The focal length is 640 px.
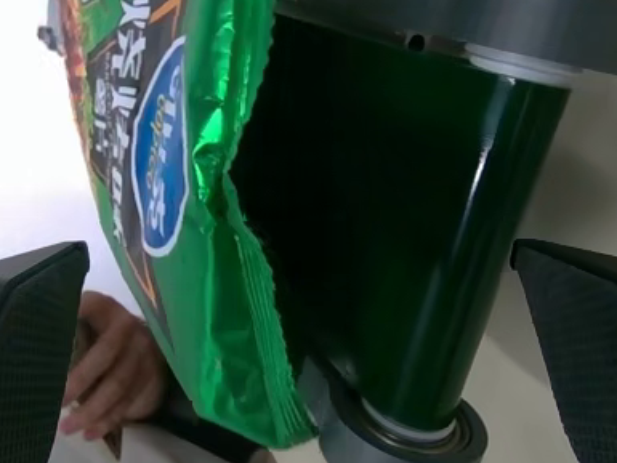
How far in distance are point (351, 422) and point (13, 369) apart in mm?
56

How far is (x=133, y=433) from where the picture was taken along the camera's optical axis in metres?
0.663

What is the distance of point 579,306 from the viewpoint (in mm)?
89

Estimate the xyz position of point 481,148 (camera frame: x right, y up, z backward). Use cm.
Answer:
(2.4, 1.2, -9.2)

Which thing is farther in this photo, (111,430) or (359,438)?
(111,430)

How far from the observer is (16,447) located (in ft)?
0.238

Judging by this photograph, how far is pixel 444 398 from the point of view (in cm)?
10.7

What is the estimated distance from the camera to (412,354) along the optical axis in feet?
0.342

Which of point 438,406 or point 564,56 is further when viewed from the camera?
point 438,406

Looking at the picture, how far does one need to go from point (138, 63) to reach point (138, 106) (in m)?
0.010

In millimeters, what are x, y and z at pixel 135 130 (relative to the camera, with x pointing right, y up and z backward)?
(-37, 21, -129)

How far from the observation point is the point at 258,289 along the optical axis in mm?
93

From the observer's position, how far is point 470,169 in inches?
3.69

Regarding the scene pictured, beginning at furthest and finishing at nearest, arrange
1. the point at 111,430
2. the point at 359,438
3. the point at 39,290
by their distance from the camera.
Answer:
the point at 111,430
the point at 359,438
the point at 39,290

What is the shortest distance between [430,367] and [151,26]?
0.273 ft

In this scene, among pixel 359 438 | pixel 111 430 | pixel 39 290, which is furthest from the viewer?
pixel 111 430

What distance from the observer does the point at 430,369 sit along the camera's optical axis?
0.104 metres

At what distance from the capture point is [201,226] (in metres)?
0.090

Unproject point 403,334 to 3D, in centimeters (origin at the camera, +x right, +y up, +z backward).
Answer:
(1.5, -1.7, -10.4)

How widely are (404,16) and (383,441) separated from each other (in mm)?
68

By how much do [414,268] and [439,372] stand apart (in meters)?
0.018
